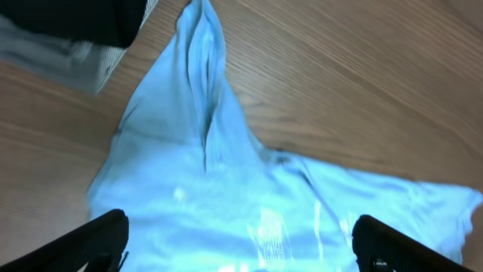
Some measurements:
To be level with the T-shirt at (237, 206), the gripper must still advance 18.3 centimetres.
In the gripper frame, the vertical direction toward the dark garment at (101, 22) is up.
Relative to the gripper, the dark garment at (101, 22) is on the left.
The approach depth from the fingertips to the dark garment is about 12.9 centimetres.
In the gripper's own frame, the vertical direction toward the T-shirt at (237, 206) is down.
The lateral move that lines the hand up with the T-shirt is 0.6 centimetres to the left.
